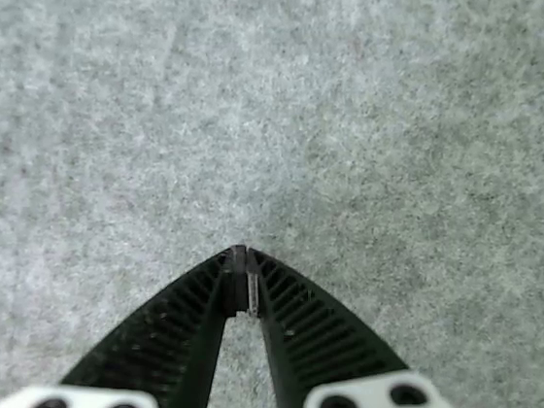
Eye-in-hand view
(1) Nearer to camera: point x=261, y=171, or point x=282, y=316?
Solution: Point x=282, y=316
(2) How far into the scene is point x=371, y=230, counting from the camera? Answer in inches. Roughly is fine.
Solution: About 5 inches
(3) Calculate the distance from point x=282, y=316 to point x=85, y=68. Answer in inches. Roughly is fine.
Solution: About 4 inches
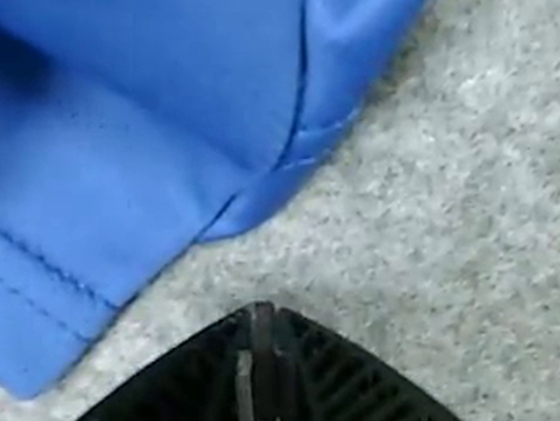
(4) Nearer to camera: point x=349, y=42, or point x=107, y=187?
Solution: Point x=349, y=42
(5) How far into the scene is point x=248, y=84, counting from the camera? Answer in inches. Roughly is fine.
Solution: About 4 inches
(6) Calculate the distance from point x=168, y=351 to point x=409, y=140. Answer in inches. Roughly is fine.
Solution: About 2 inches
